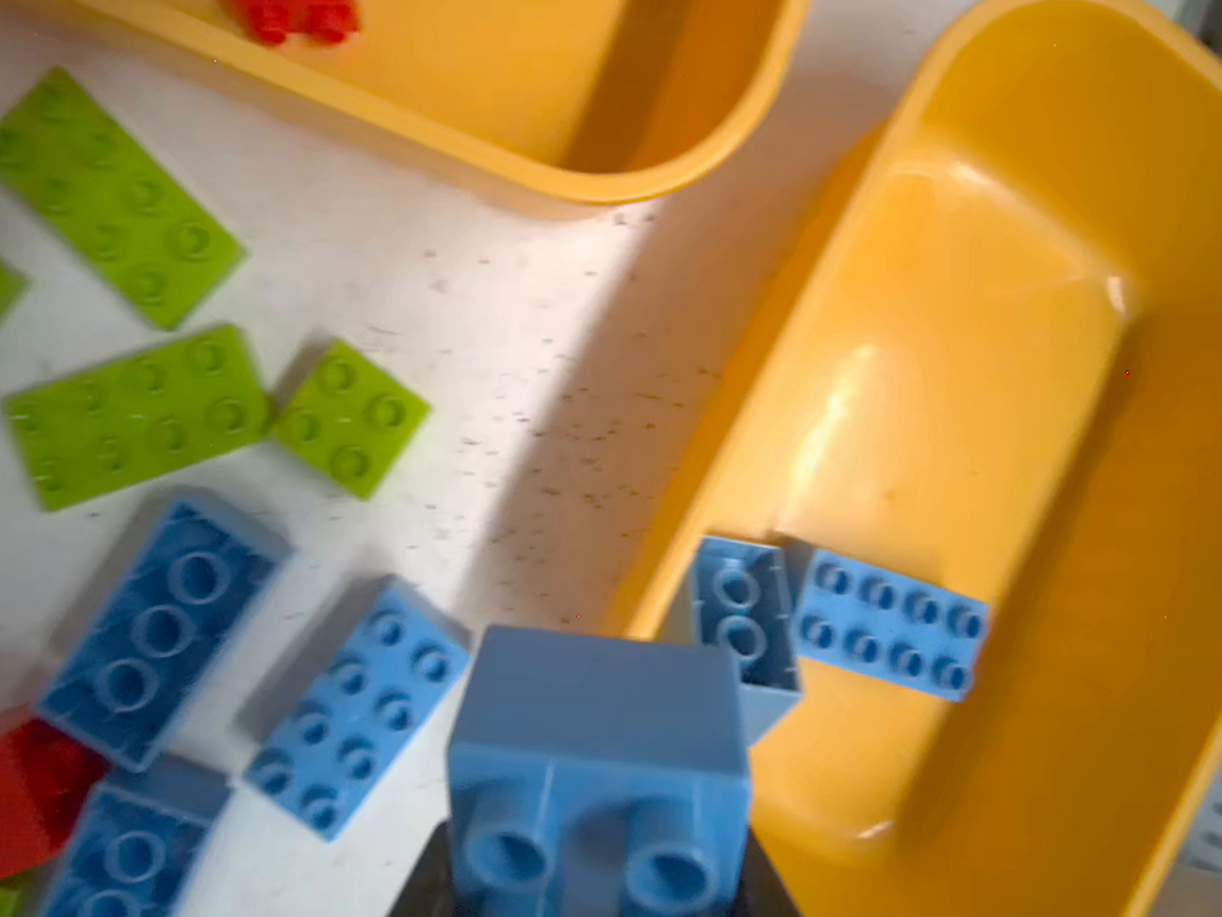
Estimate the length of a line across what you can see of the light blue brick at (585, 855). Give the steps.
Real size ~ 3.1 cm
Endpoints: (451, 855), (744, 855)
Size in pixels = 744 - 451 = 293 px
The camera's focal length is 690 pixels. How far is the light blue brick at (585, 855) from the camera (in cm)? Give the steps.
Distance = focal length * real size / size in pixels = 690 * 3.1 / 293 = 7.3 cm
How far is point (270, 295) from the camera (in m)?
0.205
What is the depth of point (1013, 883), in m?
0.206
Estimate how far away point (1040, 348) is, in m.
0.244
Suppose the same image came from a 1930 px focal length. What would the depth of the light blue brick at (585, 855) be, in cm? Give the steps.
Distance = focal length * real size / size in pixels = 1930 * 3.1 / 293 = 20.4 cm
